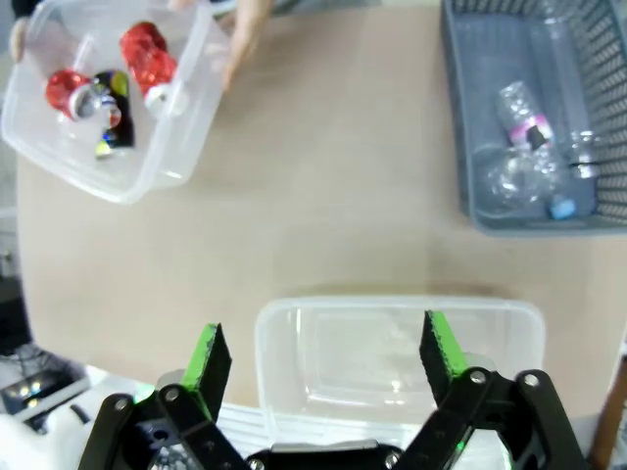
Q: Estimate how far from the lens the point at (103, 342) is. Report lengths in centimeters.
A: about 58.1 cm
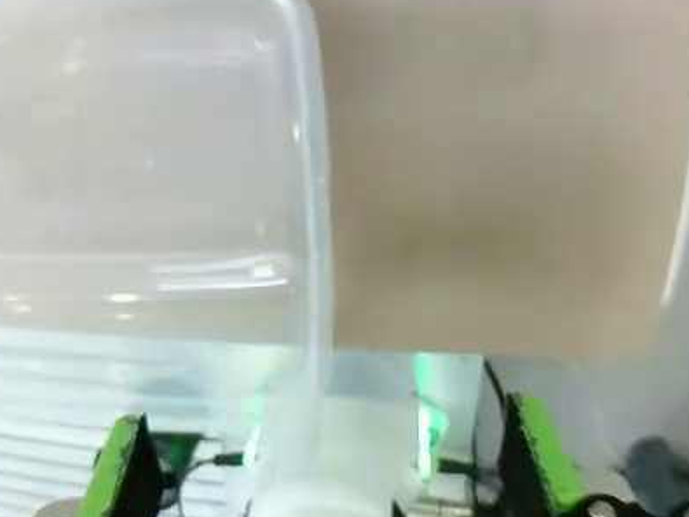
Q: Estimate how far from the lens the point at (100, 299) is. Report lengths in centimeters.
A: about 37.8 cm
